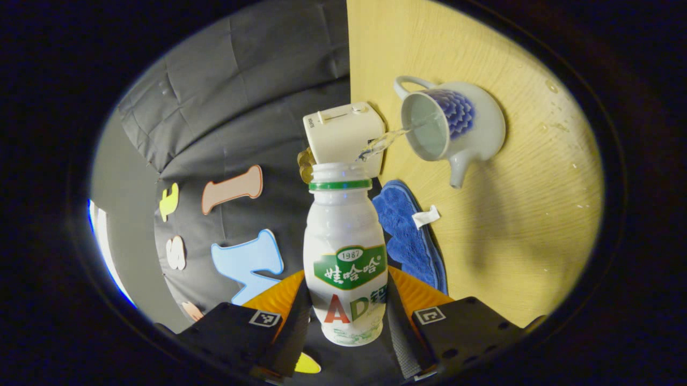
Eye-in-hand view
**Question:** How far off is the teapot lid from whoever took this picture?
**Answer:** I can't tell, because I don't see any teapot lid.

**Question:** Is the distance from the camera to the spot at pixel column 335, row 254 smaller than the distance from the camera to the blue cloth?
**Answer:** yes

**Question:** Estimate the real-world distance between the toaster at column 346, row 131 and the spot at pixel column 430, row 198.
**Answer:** They're about 20.7 centimeters apart.

